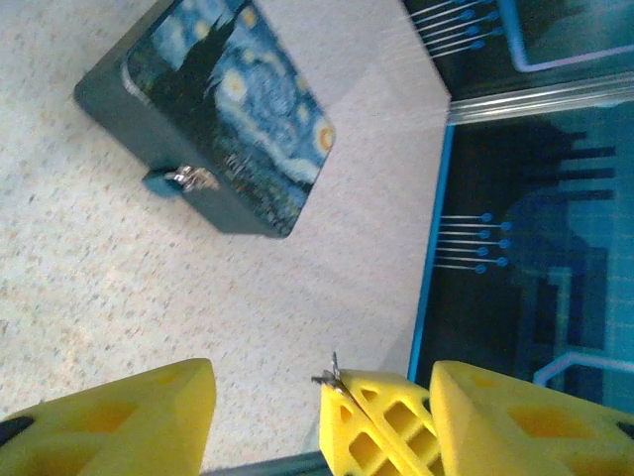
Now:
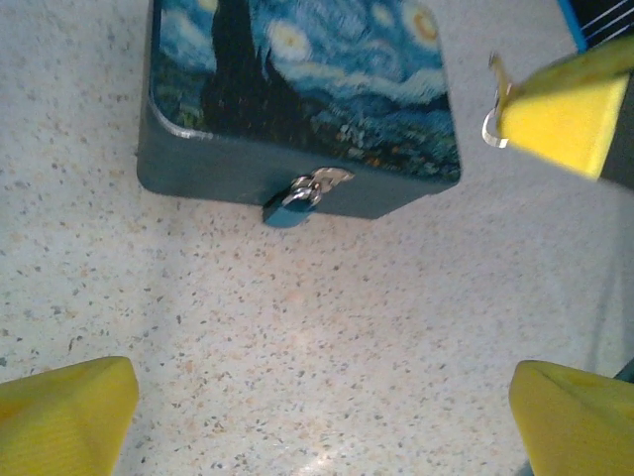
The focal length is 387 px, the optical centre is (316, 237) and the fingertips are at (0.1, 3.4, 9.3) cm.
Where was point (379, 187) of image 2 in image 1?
[231, 208]
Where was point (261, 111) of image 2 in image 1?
[188, 111]
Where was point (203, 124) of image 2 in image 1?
[147, 92]
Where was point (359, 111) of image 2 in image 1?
[249, 154]
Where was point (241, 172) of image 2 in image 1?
[150, 136]
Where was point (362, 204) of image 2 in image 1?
[216, 214]
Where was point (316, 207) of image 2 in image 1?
[185, 195]
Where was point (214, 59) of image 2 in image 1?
[181, 63]
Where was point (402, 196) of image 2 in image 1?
[244, 225]
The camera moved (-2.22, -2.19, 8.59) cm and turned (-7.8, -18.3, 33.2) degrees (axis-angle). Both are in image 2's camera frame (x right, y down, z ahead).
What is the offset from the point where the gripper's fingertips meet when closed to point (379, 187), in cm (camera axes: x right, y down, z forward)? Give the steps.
Same point in image 1: (231, 208)
Lens distortion: small
Corrected for the turn = (231, 208) rotated by (7.8, 18.3, -33.2) degrees = (332, 174)
Shift in x = 332 - 379 = -47 px
Pixels from centre = 332 - 316 = 16 px
Depth = (focal length * move right - pixels from centre * move ahead) / shift = (387 * (-2.22) - 16 * 8.59) / (-47) = (-859.14 - 137.44) / (-47) = -996.58 / (-47) = 21.2 cm
Right of the camera = (x - centre x) * depth / focal length = (379 - 316) * 21.2 / 387 = 3.5 cm
Down from the camera = (y - centre y) * depth / focal length = (187 - 237) * 21.2 / 387 = -2.7 cm
From the fingertips = (right, down, depth) - fingertips = (3.5, -2.7, 21.2) - (0.1, 3.4, 9.3) = (3.4, -6.1, 11.9) cm
Between the fingers? no
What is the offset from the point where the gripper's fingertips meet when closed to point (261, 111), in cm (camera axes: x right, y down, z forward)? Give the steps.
Same point in image 1: (188, 111)
Lens distortion: small, but the point shifts too little to triangulate reliably
Depth: about 16.8 cm
Right of the camera = (x - centre x) * depth / focal length = (261 - 316) * 16.8 / 387 = -2.4 cm
Down from the camera = (y - centre y) * depth / focal length = (111 - 237) * 16.8 / 387 = -5.5 cm
From the fingertips = (right, down, depth) - fingertips = (-2.4, -5.5, 16.8) - (0.1, 3.4, 9.3) = (-2.5, -8.9, 7.5) cm
Between the fingers? no
